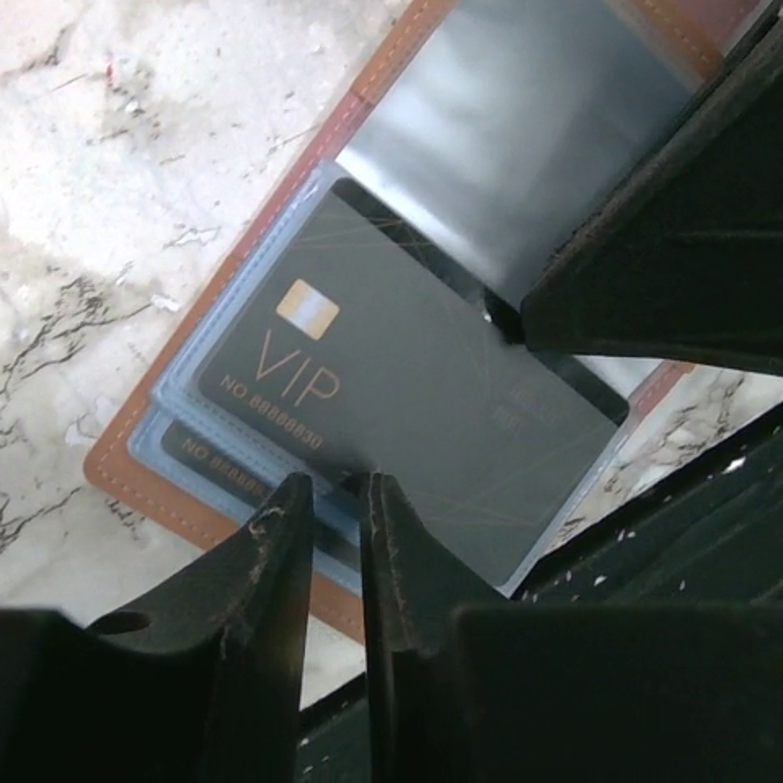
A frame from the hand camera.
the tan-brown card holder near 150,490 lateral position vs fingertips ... Left 4.4 cm.
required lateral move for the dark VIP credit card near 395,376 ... Right.
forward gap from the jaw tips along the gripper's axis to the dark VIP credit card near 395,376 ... 2.6 cm.
